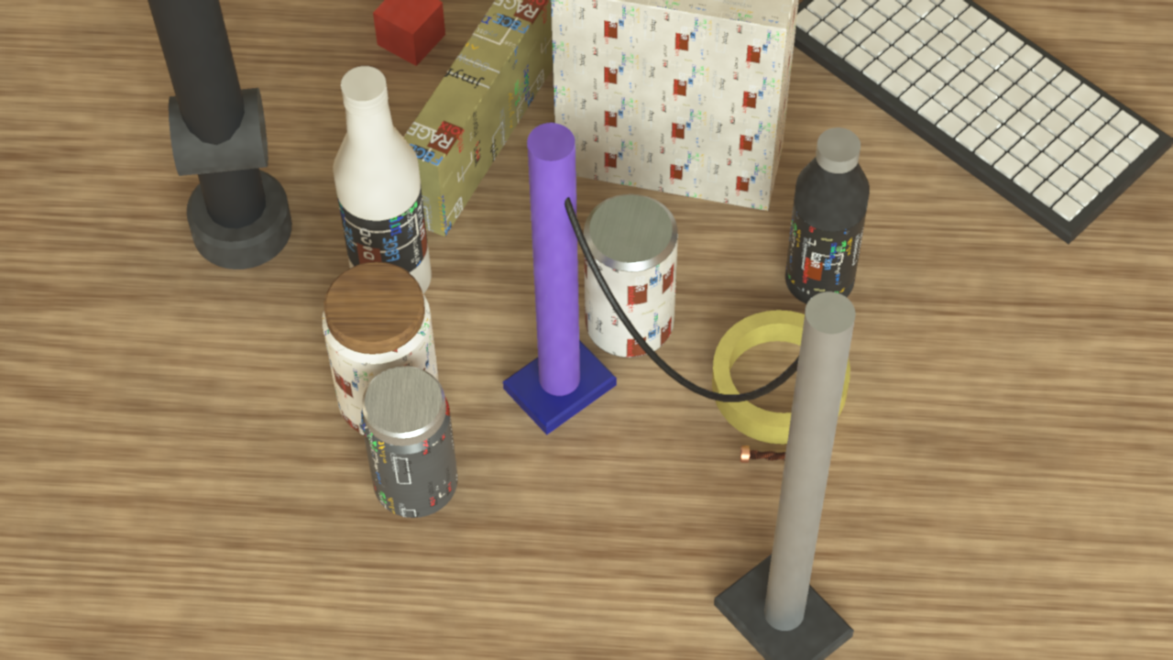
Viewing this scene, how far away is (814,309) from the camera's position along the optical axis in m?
1.210

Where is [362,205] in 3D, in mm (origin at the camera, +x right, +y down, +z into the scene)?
(-157, -87, 1570)

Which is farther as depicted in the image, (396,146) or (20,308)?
(20,308)

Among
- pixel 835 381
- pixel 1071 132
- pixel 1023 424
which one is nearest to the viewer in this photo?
pixel 835 381

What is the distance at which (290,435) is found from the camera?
63.84 inches

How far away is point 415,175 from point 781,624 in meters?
0.402

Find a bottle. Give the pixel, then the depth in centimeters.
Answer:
[378,182], 155.4 centimeters

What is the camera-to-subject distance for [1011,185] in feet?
5.638

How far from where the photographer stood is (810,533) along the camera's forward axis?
140.3cm

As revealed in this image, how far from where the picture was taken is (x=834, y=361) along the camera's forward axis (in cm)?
122.7

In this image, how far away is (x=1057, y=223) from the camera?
66.92 inches

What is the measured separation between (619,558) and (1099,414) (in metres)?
0.368

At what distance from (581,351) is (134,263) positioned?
13.87 inches

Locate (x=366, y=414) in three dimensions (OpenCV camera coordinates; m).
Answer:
(-0.147, 0.057, 1.495)

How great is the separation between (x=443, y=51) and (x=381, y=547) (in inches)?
17.64

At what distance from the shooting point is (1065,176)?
67.68 inches

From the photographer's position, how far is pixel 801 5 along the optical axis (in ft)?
5.961

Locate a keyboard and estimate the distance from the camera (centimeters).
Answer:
[987, 102], 175.8 centimeters

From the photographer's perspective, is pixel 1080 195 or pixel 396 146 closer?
pixel 396 146
